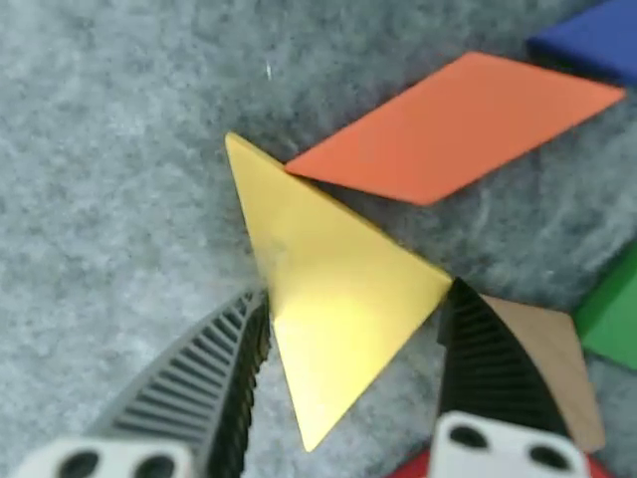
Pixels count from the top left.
(1) Give me the direct distance from the yellow triangle @ x=333, y=300 to the spot at x=500, y=154. No need to be exact.
Solution: Approximately 5 centimeters.
(2) Camera distance of the yellow triangle @ x=333, y=300? No need to be exact.
Solution: Approximately 11 centimeters.
(3) For this image, determine the depth of the spot at x=160, y=411. No need to be exact.
Solution: Approximately 8 centimeters.
(4) the depth at the spot at x=500, y=406? No need to be exact.
Solution: Approximately 8 centimeters.
(5) What is the distance between the camera and the tan triangle @ x=547, y=363? No need to be exact.
Solution: Approximately 11 centimeters.
